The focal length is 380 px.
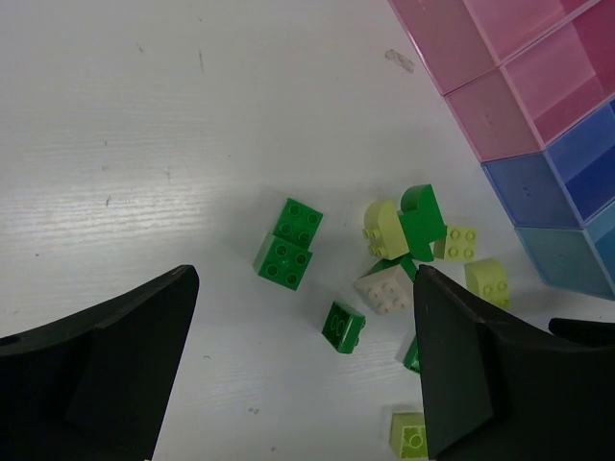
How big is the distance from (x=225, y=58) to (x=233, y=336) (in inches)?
9.06

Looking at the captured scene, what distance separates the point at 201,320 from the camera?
0.311 meters

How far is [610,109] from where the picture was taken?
1.291ft

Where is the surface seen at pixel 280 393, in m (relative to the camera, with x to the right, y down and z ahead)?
(-0.024, 0.140, 0.330)

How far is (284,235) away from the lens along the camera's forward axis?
0.962 feet

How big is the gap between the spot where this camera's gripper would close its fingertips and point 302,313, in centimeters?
18.9

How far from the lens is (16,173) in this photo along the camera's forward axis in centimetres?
27.6

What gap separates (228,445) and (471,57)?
378 millimetres

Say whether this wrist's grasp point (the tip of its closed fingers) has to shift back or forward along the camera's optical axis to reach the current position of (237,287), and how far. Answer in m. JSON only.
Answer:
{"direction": "forward", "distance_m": 0.168}

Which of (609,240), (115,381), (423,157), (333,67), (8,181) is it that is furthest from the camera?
(609,240)

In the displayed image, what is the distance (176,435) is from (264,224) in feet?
0.626

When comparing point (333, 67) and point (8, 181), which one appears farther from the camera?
point (333, 67)

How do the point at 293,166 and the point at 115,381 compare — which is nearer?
the point at 115,381

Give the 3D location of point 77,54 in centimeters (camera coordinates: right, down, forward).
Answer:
(-17.3, -13.5, 28.1)

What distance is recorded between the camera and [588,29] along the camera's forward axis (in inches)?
14.50

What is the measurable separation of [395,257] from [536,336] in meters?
0.238

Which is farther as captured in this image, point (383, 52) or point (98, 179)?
point (383, 52)

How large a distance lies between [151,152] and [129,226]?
0.199 feet

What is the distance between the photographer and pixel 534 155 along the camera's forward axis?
0.992ft

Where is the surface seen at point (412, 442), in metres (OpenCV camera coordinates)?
(0.096, 0.190, 0.342)

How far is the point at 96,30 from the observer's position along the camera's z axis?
28.3cm

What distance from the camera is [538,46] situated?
0.369 m

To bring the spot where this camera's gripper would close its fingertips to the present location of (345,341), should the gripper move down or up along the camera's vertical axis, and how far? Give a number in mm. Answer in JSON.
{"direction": "down", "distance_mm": 67}

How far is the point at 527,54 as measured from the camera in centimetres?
36.7

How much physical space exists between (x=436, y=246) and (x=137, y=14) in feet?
1.032

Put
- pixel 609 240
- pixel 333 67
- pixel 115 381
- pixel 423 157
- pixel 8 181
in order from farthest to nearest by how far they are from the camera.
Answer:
pixel 609 240
pixel 423 157
pixel 333 67
pixel 8 181
pixel 115 381

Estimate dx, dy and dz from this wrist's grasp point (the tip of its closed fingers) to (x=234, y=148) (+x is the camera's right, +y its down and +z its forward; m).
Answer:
(-0.054, -0.087, 0.162)
